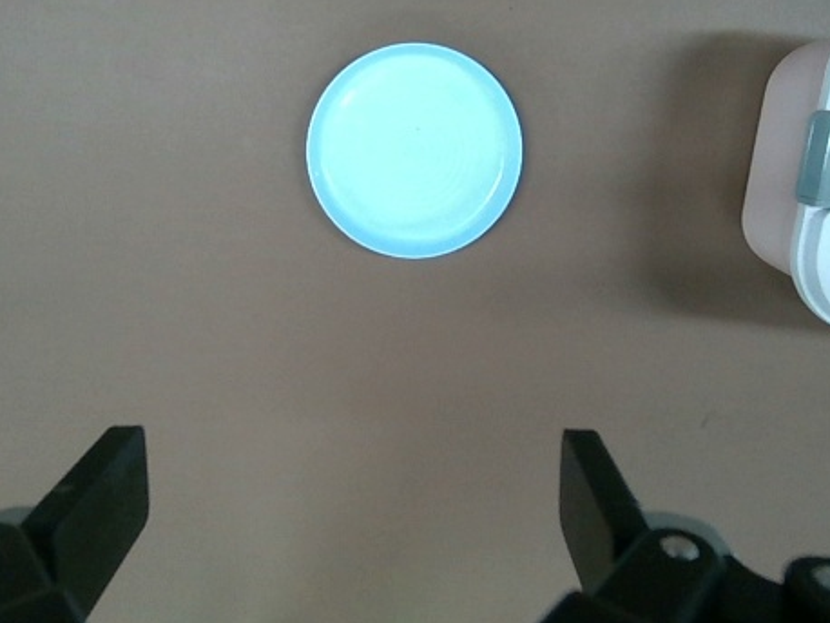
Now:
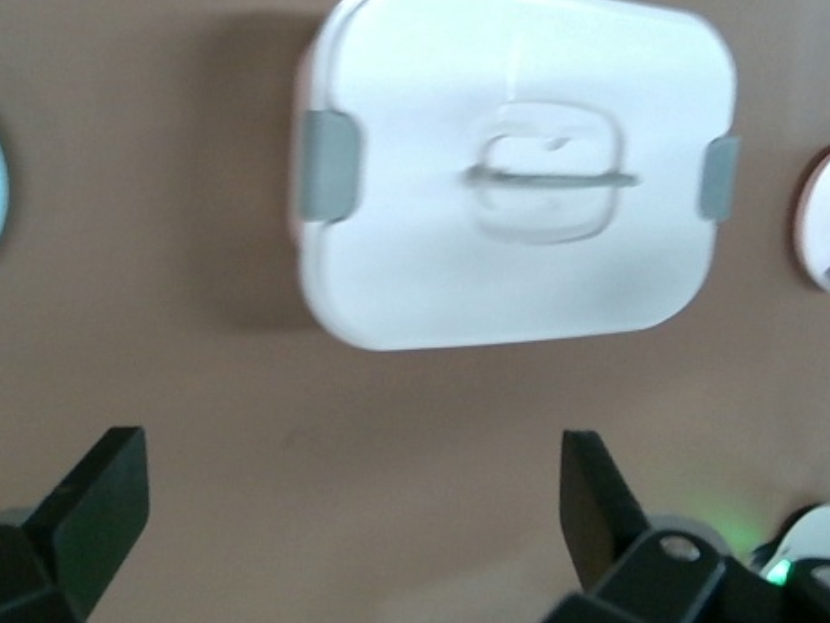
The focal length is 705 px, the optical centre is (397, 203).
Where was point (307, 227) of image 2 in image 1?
[806, 211]
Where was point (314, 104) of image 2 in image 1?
[827, 104]
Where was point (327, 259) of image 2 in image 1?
[817, 242]
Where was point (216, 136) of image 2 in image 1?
[682, 137]
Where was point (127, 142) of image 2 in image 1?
[610, 135]
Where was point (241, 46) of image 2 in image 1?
[714, 60]
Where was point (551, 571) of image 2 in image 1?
out of view
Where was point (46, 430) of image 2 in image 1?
[512, 364]
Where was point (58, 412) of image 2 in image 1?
[524, 351]
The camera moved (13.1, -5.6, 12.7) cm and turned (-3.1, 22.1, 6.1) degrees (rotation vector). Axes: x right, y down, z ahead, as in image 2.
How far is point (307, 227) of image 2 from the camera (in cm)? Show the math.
In image 1: (806, 211)
Lens distortion: small
With the camera's turn undone = (806, 211) rotated by (3.1, -22.1, -6.1) degrees = (494, 149)
Disparity in x = 494 - 307 = 187 px
Pixels from centre = 494 - 397 = 97 px
Depth = (focal length * move right - pixels from centre * move ahead) / disparity = (705 * 13.1 - 97 * 12.7) / 187 = (9235.5 - 1231.9) / 187 = 8003.6 / 187 = 42.8 cm
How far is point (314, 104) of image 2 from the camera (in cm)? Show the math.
In image 1: (827, 104)
Lens distortion: small
With the camera's turn undone = (827, 104) rotated by (3.1, -22.1, -6.1) degrees = (502, 54)
Disparity in x = 502 - 314 = 188 px
Pixels from centre = 502 - 397 = 105 px
Depth = (focal length * move right - pixels from centre * move ahead) / disparity = (705 * 13.1 - 105 * 12.7) / 188 = (9235.5 - 1333.5) / 188 = 7902 / 188 = 42.0 cm
